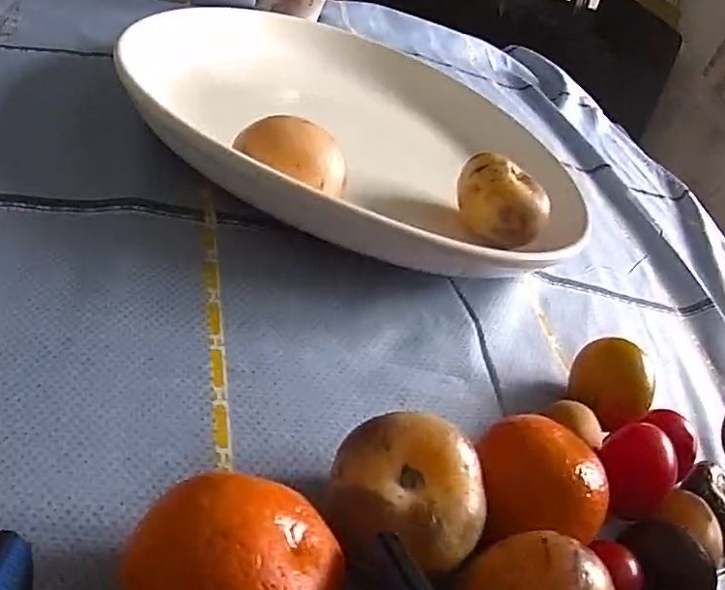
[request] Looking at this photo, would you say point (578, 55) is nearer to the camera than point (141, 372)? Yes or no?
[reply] No.
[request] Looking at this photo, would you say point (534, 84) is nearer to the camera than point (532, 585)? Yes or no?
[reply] No.
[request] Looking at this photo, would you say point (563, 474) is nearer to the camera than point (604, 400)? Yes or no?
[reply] Yes.
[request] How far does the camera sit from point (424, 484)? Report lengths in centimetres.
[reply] 13.9
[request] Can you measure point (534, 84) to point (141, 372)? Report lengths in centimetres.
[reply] 60.3
